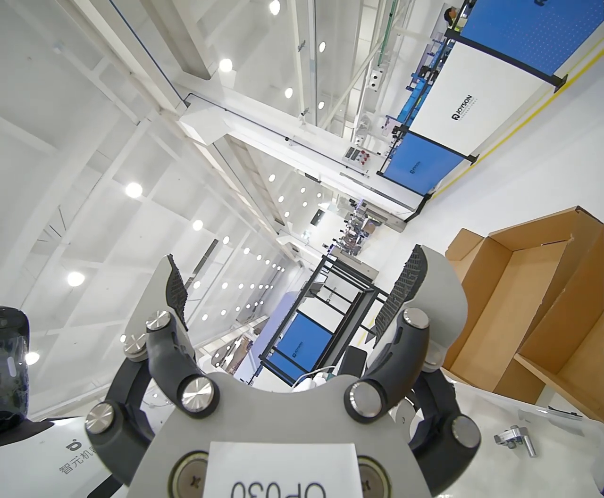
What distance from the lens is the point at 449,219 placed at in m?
2.861

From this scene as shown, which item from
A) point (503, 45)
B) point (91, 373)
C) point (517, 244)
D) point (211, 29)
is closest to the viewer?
point (517, 244)

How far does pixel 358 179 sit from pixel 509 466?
4091 mm

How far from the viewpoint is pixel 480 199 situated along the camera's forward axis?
233.5 centimetres

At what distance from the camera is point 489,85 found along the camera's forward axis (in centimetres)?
229.3

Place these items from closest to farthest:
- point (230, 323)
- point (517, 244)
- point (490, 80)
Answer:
point (517, 244) < point (490, 80) < point (230, 323)

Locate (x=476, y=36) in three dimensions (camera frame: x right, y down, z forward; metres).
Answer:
(1.819, -2.010, 1.984)

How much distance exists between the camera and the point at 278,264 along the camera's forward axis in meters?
6.861

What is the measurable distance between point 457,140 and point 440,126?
0.319 m

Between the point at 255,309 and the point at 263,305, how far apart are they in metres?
0.252

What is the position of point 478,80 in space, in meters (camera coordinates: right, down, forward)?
(2.075, -1.784, 2.314)

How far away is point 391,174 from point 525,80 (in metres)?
2.350

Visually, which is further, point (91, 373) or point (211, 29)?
point (91, 373)

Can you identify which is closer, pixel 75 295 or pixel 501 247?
pixel 501 247

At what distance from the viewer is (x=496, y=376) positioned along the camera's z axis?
13.80 inches

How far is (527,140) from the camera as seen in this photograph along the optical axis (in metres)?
1.967

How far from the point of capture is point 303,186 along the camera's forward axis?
626.3 cm

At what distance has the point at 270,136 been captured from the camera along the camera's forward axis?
371.6 cm

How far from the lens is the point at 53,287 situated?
3066 mm

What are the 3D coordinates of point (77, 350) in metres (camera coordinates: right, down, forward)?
(-3.576, 1.826, 3.590)

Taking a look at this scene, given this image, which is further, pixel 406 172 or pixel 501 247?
pixel 406 172

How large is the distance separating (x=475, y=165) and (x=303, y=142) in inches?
100.96

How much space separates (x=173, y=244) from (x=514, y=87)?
18.450ft
